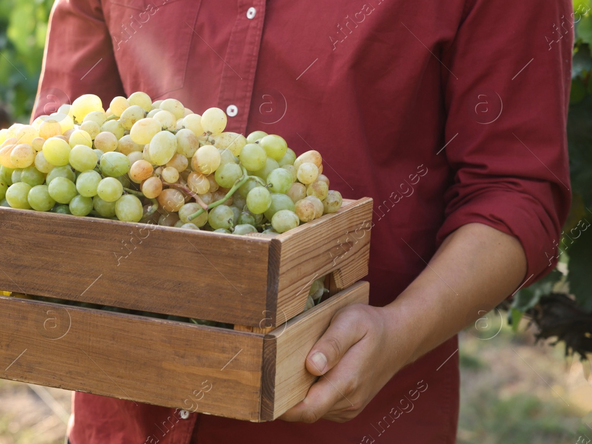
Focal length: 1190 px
Of the shirt pocket and the wooden slat at (108, 262), the lower depth value goes to the wooden slat.
The direct distance between the wooden crate at (133, 352) and the shirt pocket at (153, 26) works out to 14.5 inches.
With the wooden crate at (133, 352) set to zero depth, the spot at (71, 63) sits at 9.7 inches.
The camera is separated from the shirt cuff by 43.8 inches.
Relative to the camera, the spot at (202, 37) sits at a depth of 48.2 inches.
